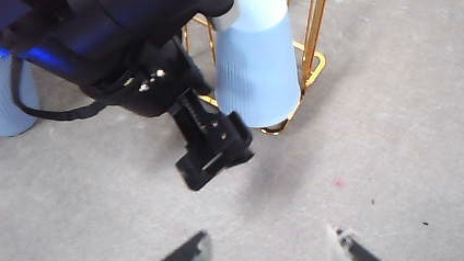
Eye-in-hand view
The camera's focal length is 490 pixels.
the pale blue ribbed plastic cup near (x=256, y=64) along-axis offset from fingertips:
27.5 centimetres.
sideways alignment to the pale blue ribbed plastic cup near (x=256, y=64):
Left by 1.7 centimetres.
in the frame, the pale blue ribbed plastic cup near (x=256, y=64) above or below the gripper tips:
Above.
